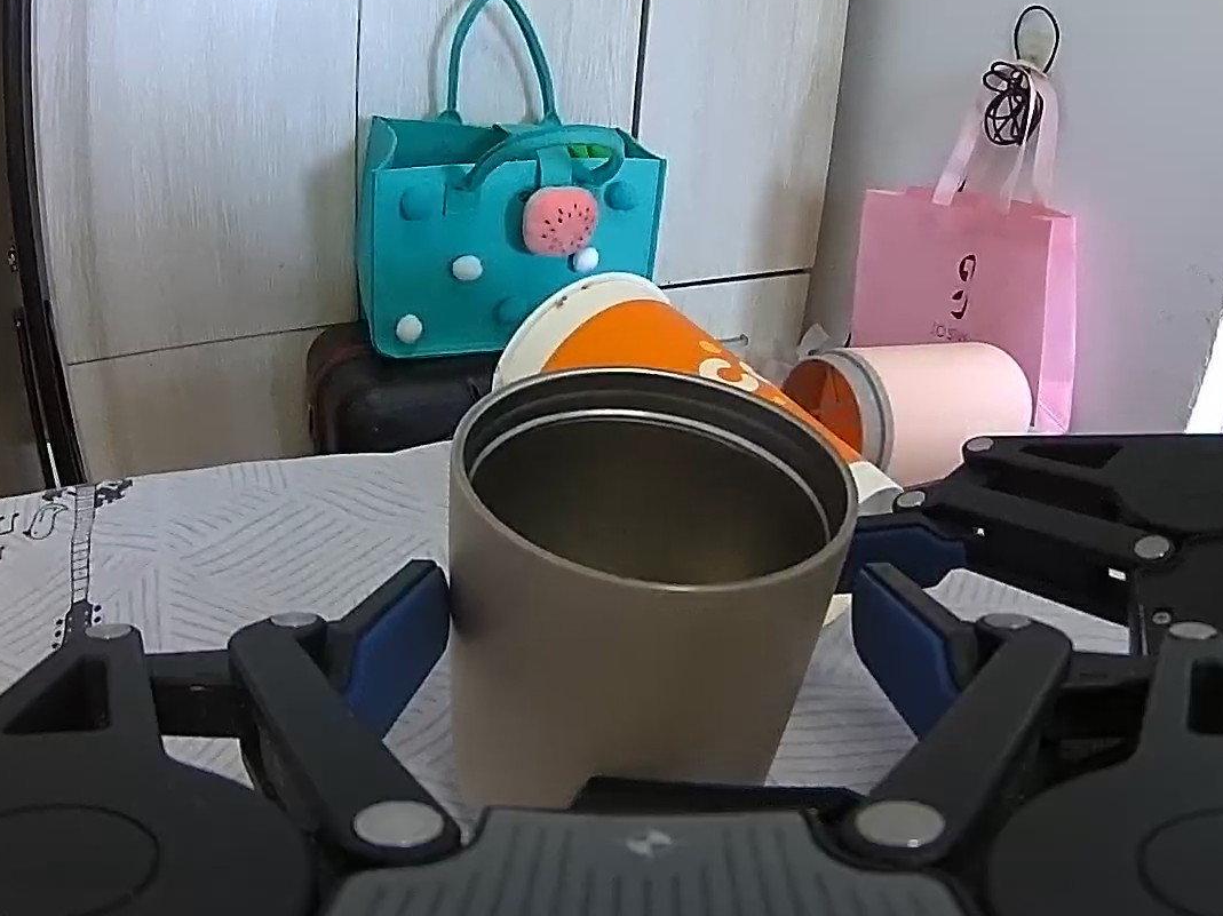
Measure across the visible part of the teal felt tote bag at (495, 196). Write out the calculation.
True span ≈ 27.1 cm
Edge pixels: (365, 316), (574, 125)
Apparent span = √((574 − 365)² + (316 − 125)²) = 283 px
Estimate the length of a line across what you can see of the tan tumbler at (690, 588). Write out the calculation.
True span ≈ 6.3 cm
Edge pixels: (452, 588), (834, 588)
Apparent span = 834 − 452 = 382 px
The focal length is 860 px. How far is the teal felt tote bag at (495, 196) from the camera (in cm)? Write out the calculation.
Depth = focal length × true span ÷ apparent span = 860 × 27.1 ÷ 283 = 82.4 cm
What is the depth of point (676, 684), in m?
0.125
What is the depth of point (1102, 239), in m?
0.857
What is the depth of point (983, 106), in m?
0.935
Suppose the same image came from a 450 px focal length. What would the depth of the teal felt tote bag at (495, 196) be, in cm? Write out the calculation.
Depth = focal length × true span ÷ apparent span = 450 × 27.1 ÷ 283 = 43.1 cm
